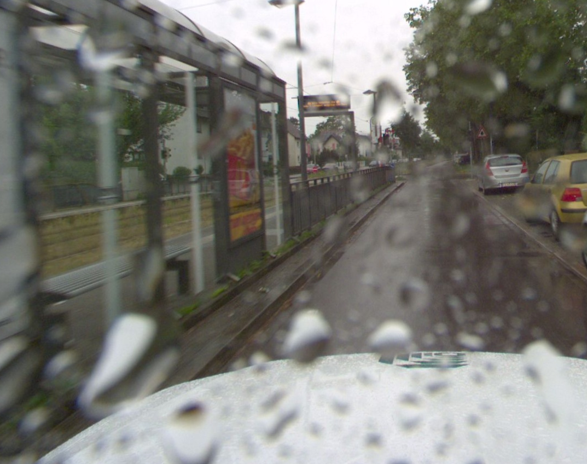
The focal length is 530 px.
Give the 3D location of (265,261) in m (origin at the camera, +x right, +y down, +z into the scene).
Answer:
(-0.29, 0.35, 7.24)

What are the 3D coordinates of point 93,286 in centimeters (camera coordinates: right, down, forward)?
(-132, 34, 421)

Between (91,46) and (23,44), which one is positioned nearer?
(23,44)

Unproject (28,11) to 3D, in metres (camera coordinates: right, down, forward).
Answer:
(-1.41, -1.21, 3.19)

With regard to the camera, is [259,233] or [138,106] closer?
[138,106]

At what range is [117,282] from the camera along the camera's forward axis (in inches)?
167

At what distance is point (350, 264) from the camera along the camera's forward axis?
795 cm

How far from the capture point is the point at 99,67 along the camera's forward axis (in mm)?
3881

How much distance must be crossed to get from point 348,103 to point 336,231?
22.9 ft

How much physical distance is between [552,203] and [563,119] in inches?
875

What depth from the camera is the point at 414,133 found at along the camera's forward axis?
59.8 metres

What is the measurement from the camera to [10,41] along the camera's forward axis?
10.5 feet

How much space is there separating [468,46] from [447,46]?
2.70 m

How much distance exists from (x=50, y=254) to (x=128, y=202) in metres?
0.98

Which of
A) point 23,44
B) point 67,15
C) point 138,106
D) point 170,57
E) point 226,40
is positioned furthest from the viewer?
point 226,40

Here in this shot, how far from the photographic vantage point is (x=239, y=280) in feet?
20.5

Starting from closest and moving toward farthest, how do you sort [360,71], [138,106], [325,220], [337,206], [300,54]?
[138,106] → [300,54] → [325,220] → [337,206] → [360,71]

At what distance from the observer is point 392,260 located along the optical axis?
7.93 metres

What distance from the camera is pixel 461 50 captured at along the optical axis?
24548 millimetres

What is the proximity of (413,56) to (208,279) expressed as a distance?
53.7 metres

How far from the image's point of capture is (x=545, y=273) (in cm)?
796

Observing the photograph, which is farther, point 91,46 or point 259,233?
point 259,233

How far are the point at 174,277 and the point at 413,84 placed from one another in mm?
52149
